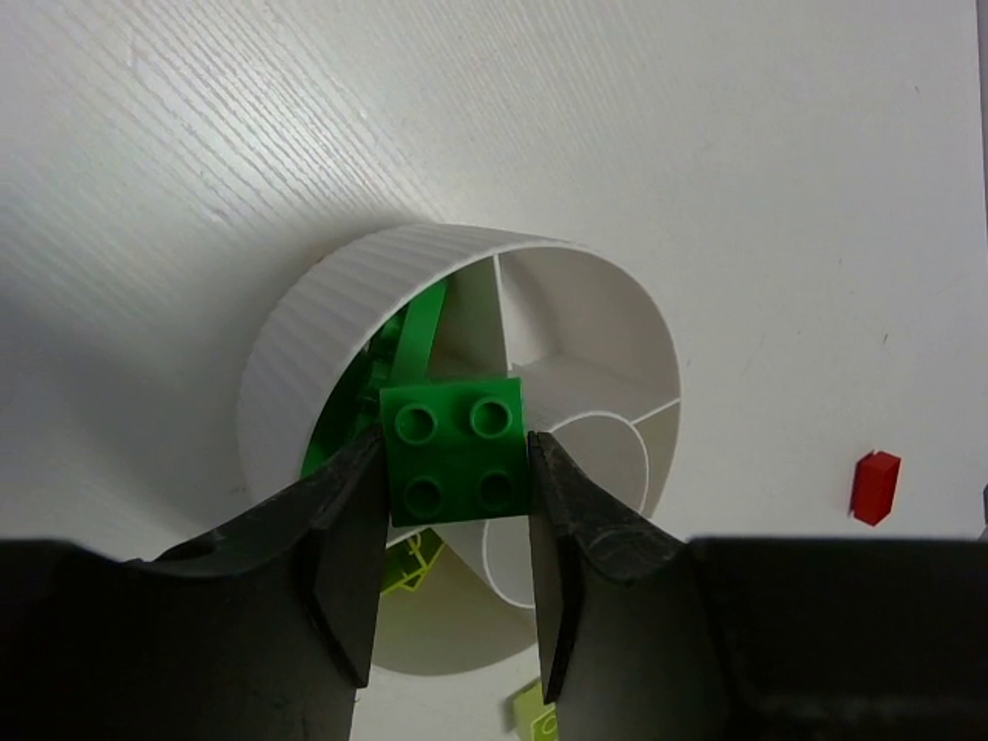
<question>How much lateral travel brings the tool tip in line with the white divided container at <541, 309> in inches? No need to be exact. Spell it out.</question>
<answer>right: one inch</answer>
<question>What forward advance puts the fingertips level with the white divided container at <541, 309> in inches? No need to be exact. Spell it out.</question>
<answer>four inches</answer>
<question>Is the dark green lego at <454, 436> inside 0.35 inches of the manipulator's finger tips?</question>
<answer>no</answer>
